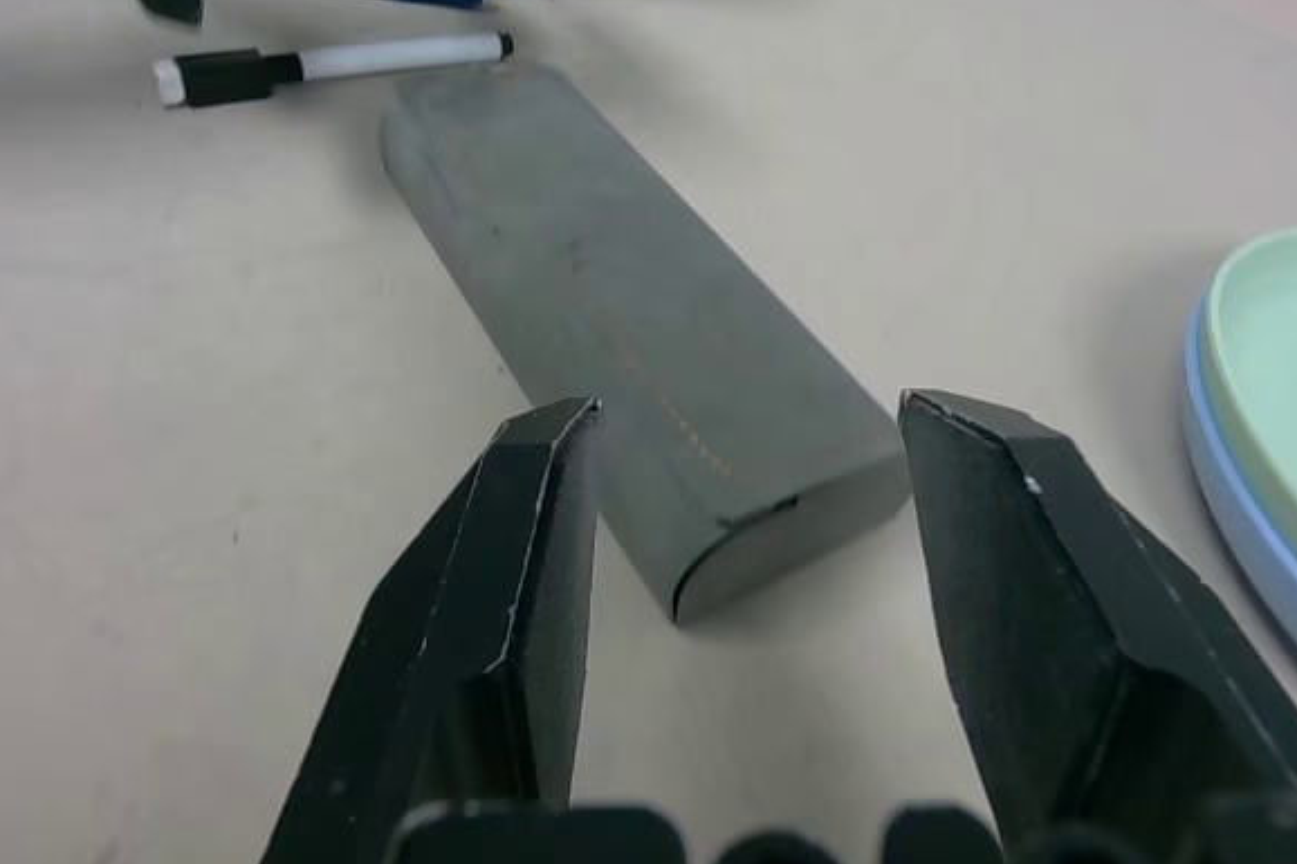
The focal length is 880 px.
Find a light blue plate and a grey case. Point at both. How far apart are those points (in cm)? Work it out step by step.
Light blue plate: at (1235, 510), depth: about 17.2 cm
Grey case: at (618, 344), depth: about 17.7 cm
Offset in the image plane: about 12.7 cm
Depth offset = 17.7 - 17.2 = 0.5 cm
Total distance = sqrt(offset in the image plane^2 + depth offset^2) = sqrt(12.7^2 + 0.5^2) = 12.7 cm
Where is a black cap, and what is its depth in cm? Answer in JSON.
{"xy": [227, 77], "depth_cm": 25.2}
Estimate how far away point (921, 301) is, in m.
0.23
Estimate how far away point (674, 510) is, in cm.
15.2
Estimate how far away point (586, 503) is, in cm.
9.2
